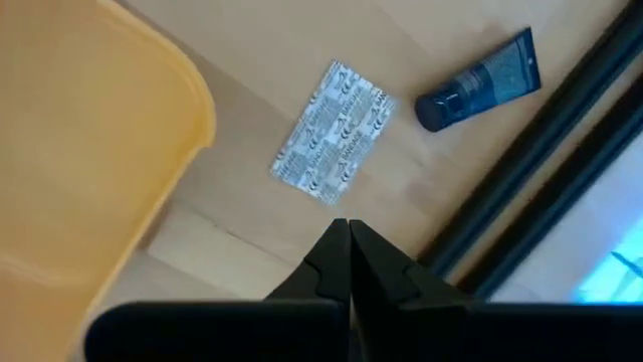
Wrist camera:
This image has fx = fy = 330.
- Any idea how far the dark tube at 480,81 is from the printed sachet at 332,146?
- 4.3in
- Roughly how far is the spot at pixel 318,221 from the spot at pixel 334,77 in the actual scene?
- 4.2in
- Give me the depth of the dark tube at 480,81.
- 8.6in
